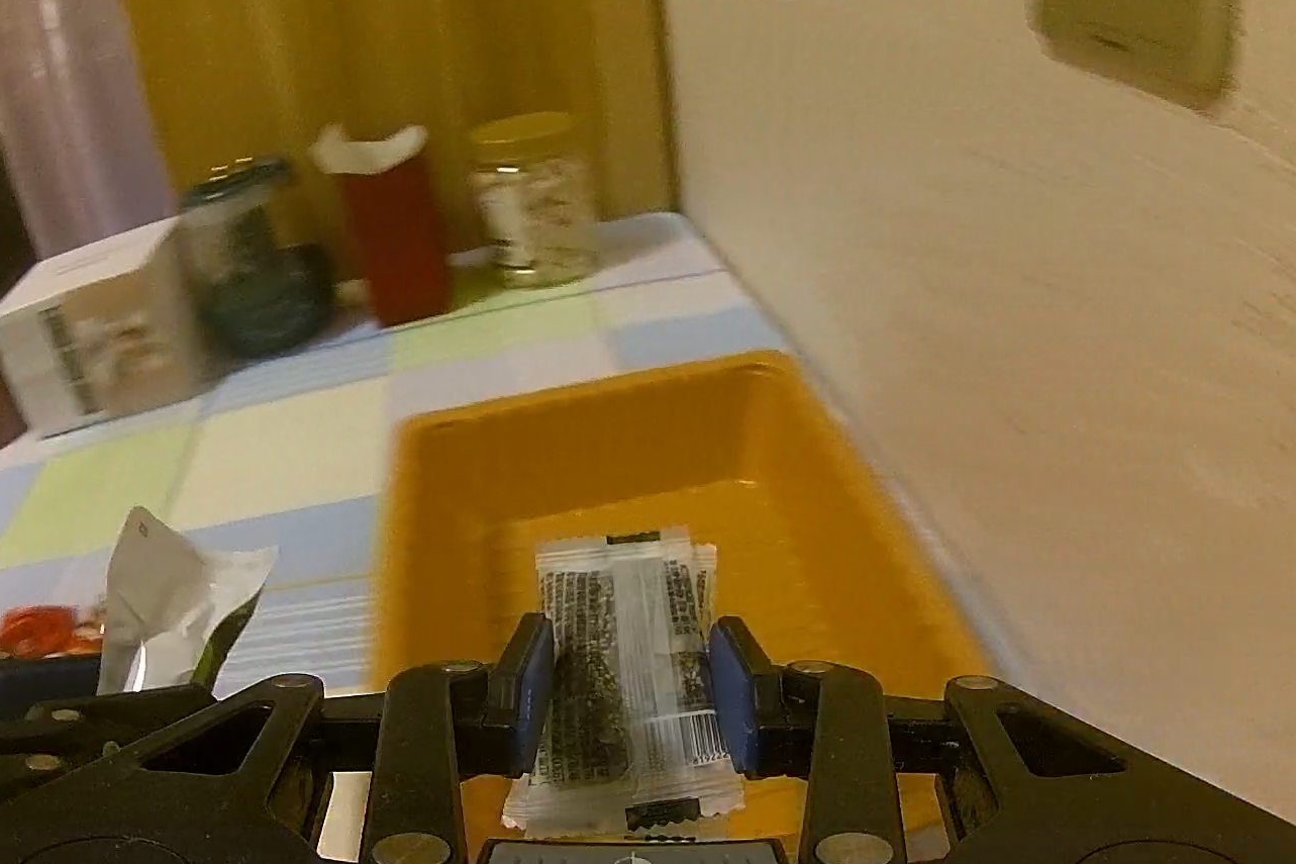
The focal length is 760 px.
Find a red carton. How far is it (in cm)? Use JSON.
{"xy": [391, 226], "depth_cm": 58.0}
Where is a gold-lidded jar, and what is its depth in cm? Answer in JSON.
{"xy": [534, 209], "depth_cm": 61.4}
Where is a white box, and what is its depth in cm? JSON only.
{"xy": [92, 341], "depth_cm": 53.6}
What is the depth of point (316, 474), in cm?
48.3
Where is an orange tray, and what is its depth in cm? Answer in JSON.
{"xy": [433, 563], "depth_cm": 33.7}
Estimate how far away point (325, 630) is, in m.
0.370
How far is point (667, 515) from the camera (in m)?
0.410
